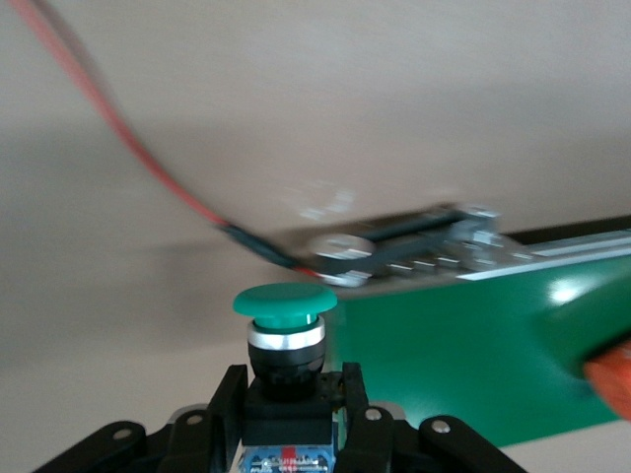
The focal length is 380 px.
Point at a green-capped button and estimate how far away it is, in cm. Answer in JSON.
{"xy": [281, 305], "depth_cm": 13.2}
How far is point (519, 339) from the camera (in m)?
0.245
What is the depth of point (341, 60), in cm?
22.9
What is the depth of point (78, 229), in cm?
23.5
